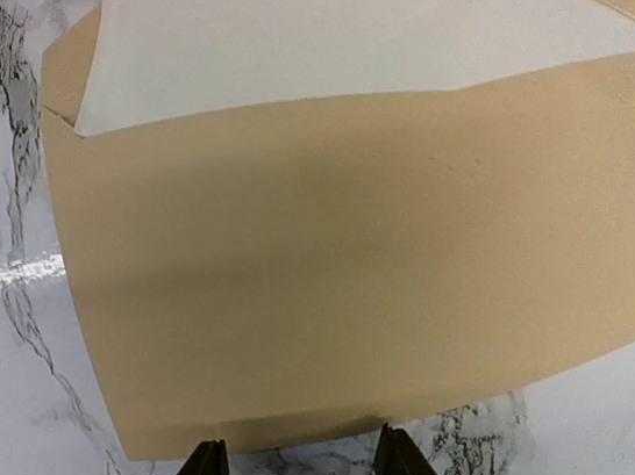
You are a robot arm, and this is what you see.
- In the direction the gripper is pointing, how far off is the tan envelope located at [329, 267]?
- 1.0in
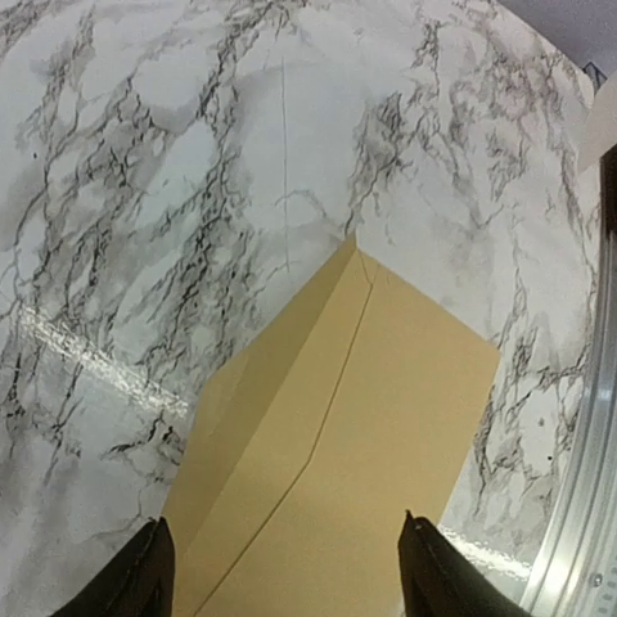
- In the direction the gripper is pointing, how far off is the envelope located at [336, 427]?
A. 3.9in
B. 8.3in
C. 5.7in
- A
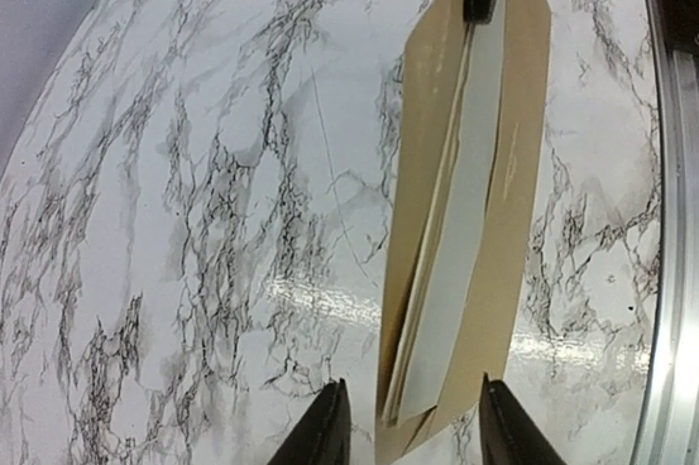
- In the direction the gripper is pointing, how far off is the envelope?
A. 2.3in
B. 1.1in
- A
